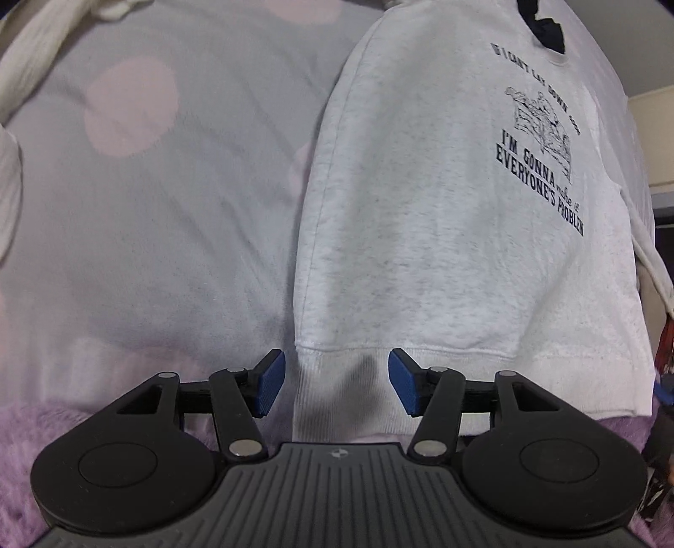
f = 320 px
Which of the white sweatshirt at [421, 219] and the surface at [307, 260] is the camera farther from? The more distant is the white sweatshirt at [421, 219].
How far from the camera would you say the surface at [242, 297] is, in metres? About 0.166 m from the camera.
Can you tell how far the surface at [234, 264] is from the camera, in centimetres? Approximately 16.4 cm.
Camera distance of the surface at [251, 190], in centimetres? Maybe 16.7 cm.
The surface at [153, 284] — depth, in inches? 5.7 in.
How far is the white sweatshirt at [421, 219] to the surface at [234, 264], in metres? Roughly 0.111 m in a straight line.
